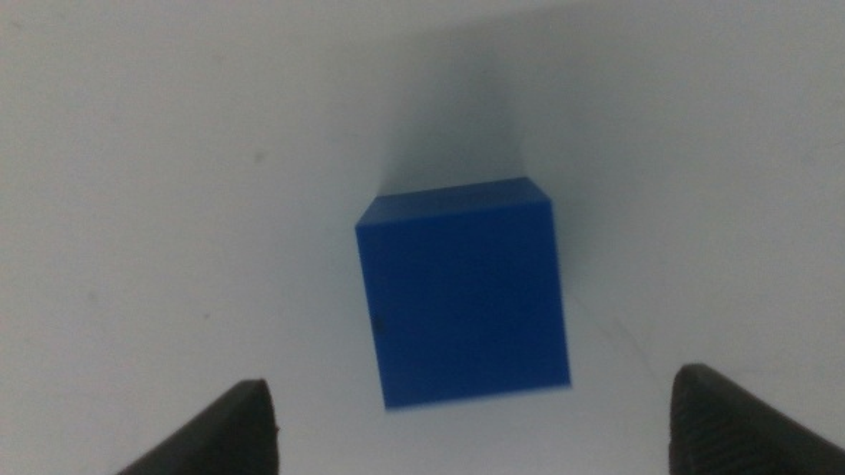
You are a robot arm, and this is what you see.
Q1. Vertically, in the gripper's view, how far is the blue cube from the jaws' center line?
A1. Up 2 mm.

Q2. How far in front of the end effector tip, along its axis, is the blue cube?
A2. 48 mm.

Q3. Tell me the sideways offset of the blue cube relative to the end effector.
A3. Left 4 mm.

